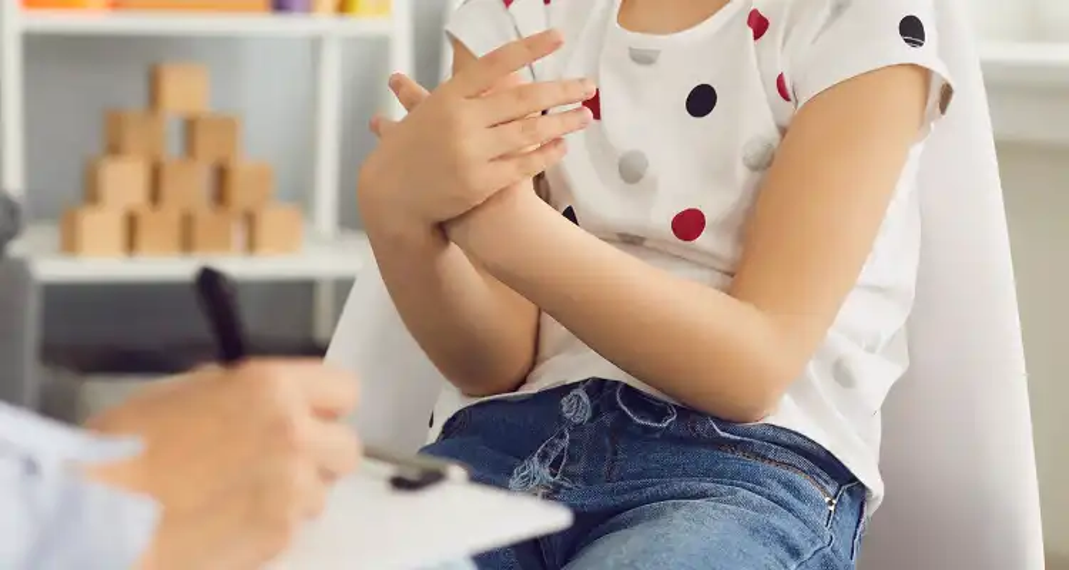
The depth of the wooden block at [94, 232] is 1702 mm.
In camera coordinates, the surface at [388, 154] has a depth of 1044 mm.
Judging by eye, the surface at [870, 158] is 1045 mm from the camera.
The estimated depth of the surface at [469, 341] from the camera is 1100 mm.
In camera coordinates, the surface at [902, 468] has a depth of 1131 mm.
